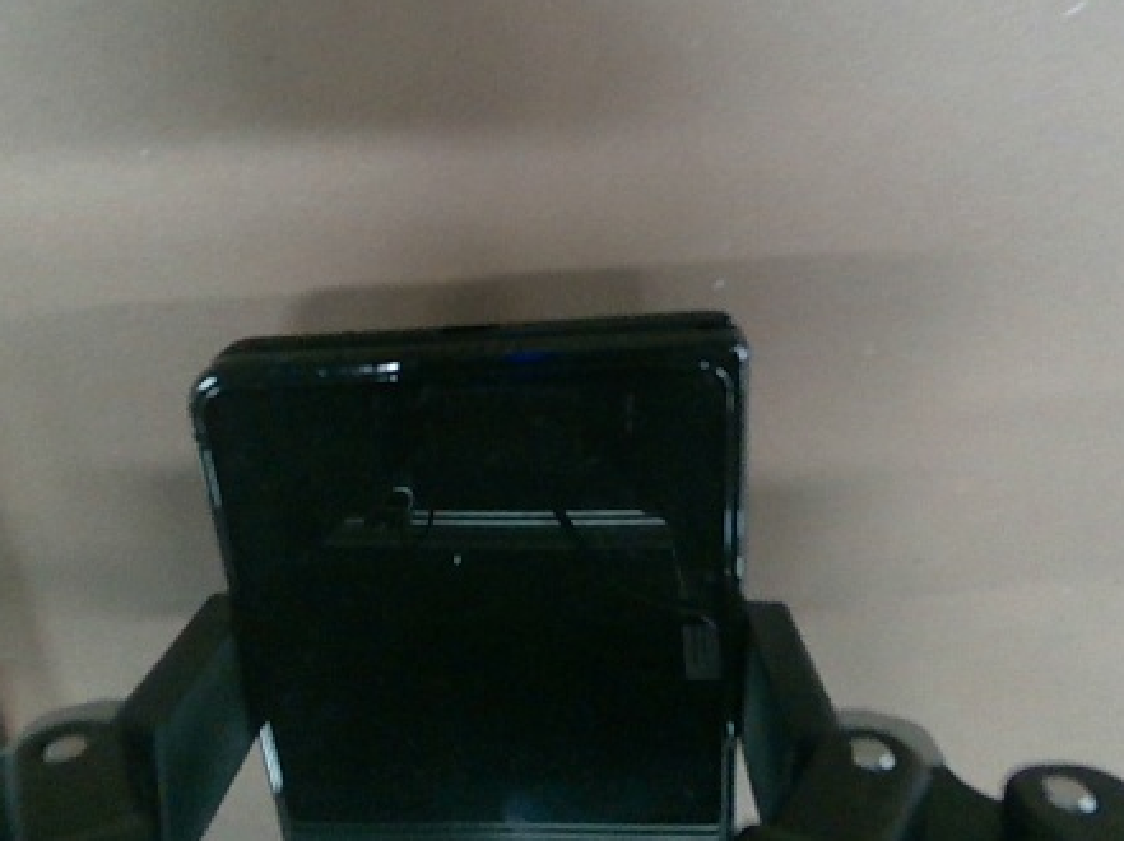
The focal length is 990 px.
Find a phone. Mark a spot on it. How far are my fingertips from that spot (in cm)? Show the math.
Where the fingertips would meet: at (507, 638), depth ≈ 16.4 cm
Phone: at (477, 523), depth ≈ 13.7 cm
Ahead = object depth − fingertip depth = 13.7 − 16.4 = -2.7 cm
Right of the fingertips ≈ -0.2 cm
Down from the fingertips ≈ -2.6 cm
Distance = √(ahead² + right² + down²) = √((-2.7)² + (-0.2)² + (-2.6)²) = 3.8 cm
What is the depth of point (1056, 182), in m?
0.156
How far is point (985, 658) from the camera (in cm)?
18.8
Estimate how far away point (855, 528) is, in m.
0.176
